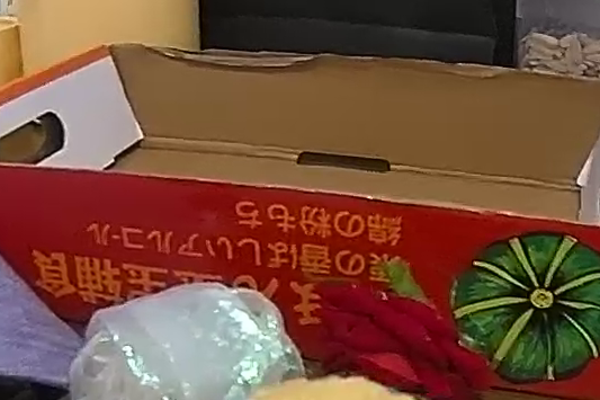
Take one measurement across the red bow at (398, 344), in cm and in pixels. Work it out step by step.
Physical size: about 6.2 cm
Opposite edges: (315, 313), (492, 380)
Apparent size = sqrt((492 - 315)^2 + (380 - 313)^2) = 189 px
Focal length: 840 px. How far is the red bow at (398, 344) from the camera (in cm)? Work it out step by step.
Distance = focal length * physical size / apparent size = 840 * 6.2 / 189 = 27.6 cm
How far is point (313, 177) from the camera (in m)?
0.494
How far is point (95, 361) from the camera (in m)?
0.234
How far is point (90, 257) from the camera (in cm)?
31.9
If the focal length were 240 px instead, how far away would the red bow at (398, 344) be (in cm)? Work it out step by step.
Distance = focal length * physical size / apparent size = 240 * 6.2 / 189 = 7.9 cm
